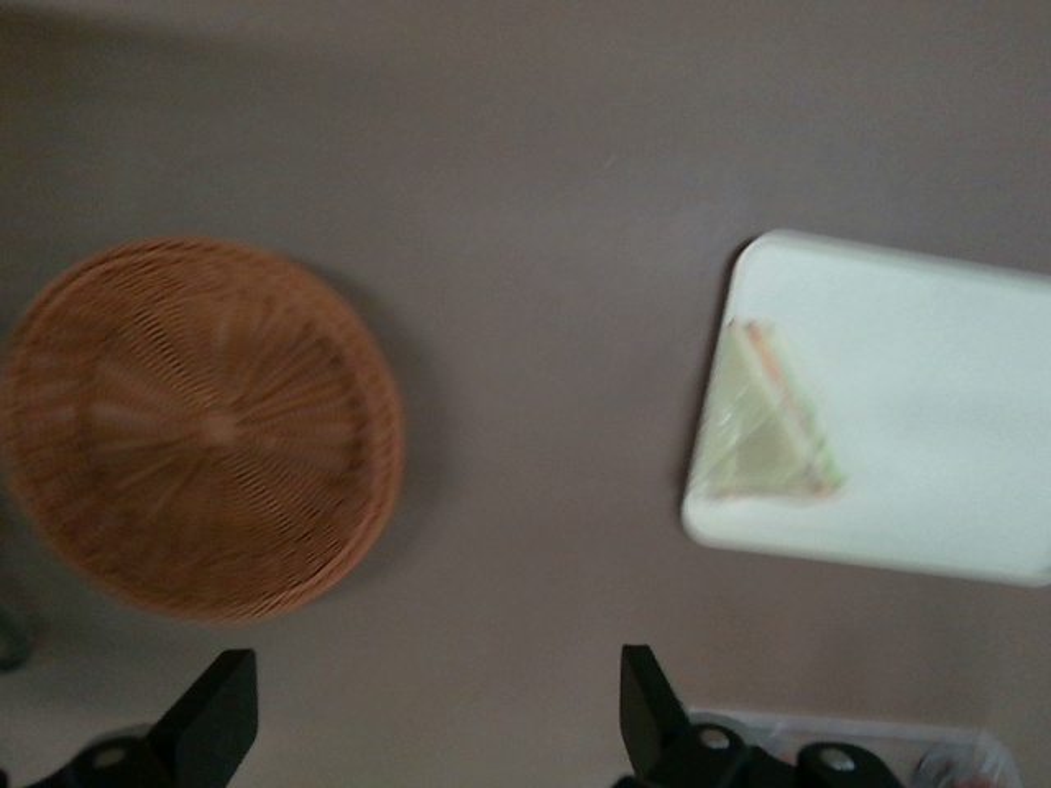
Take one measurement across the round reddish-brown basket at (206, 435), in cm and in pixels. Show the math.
Actual span ~ 28.5 cm
Edge pixels: (201, 238), (201, 618)
Span in the image = 618 - 238 = 380 px
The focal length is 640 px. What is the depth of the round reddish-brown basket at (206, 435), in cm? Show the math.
Depth = focal length * actual span / span in the image = 640 * 28.5 / 380 = 48.0 cm
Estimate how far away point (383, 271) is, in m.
0.505
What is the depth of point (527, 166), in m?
0.500
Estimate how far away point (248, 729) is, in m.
0.135
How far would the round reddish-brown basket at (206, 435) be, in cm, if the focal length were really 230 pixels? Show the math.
Depth = focal length * actual span / span in the image = 230 * 28.5 / 380 = 17.2 cm
